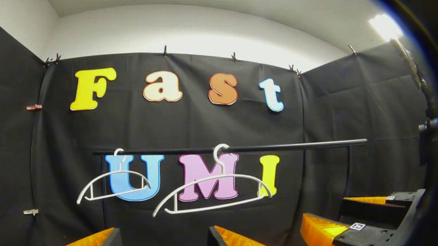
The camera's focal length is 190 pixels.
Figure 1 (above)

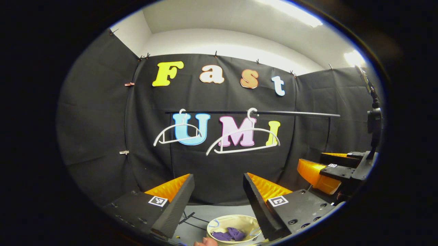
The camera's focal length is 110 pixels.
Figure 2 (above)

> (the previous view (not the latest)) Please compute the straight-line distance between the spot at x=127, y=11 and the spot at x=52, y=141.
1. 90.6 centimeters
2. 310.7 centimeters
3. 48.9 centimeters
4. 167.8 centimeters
4
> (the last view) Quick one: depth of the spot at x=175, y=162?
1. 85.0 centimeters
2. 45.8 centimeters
1
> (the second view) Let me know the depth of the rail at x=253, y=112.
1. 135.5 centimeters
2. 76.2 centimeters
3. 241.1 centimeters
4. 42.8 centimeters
4
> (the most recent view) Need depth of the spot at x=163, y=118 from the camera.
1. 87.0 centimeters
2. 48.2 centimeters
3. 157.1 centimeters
1
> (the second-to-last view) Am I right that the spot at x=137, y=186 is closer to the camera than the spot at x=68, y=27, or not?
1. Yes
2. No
1
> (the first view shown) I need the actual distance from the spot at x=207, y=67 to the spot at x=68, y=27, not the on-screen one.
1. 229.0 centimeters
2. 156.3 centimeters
2
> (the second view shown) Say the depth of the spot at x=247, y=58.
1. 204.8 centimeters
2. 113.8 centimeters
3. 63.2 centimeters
2
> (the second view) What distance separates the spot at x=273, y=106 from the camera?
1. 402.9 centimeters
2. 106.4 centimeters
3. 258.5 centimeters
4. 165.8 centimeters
2
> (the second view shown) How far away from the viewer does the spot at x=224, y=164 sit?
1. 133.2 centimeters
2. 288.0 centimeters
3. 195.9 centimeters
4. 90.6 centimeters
4
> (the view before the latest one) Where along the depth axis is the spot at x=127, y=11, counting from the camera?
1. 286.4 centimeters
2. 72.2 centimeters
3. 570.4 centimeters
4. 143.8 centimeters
4
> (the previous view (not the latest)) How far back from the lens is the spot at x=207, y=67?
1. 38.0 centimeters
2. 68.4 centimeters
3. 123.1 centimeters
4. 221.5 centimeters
3
